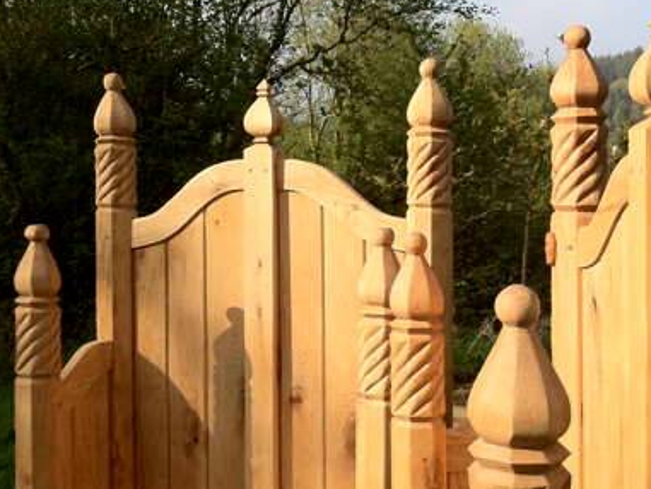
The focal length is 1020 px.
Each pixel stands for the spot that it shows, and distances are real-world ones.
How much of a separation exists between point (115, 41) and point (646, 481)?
7.34 m

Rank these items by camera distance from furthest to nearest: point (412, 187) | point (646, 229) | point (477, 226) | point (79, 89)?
point (477, 226), point (79, 89), point (412, 187), point (646, 229)

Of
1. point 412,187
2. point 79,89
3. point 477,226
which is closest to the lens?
point 412,187

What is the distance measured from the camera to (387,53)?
1062 cm

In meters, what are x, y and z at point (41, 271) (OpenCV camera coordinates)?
(-0.97, 0.09, 3.56)

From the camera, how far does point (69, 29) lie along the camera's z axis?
8526 millimetres

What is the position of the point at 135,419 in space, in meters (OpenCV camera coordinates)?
(-0.72, 0.67, 3.98)

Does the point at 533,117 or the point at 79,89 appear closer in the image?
the point at 79,89

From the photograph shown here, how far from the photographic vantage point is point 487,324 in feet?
31.6

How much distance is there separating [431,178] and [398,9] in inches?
284

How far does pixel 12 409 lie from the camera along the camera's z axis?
7.03 metres

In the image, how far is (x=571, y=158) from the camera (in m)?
2.75

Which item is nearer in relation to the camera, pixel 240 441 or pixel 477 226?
pixel 240 441

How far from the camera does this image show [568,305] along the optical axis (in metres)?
2.73

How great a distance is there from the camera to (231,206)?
12.2 ft

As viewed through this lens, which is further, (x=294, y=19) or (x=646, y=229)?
(x=294, y=19)

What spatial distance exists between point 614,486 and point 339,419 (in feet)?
4.28

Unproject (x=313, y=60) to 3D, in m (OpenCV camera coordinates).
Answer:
(-0.12, -1.83, 10.17)

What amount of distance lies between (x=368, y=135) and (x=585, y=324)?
7.73m

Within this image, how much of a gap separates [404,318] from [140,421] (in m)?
1.78

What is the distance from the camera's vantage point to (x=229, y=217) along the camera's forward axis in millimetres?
3720

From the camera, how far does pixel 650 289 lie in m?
2.19

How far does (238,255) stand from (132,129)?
644 millimetres
